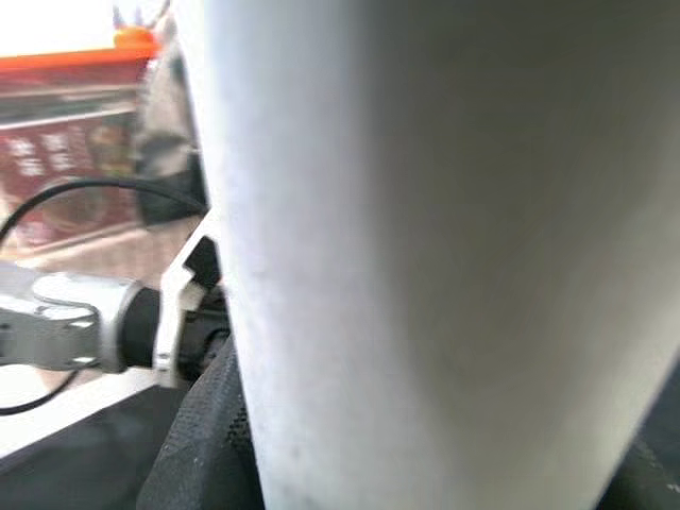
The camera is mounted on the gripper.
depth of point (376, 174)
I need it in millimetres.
46 millimetres
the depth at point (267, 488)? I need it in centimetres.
6.8 centimetres
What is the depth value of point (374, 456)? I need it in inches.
2.3 inches
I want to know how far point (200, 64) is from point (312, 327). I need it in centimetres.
3.3 centimetres
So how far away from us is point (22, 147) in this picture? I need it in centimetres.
54.4 centimetres
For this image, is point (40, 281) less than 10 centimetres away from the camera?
no
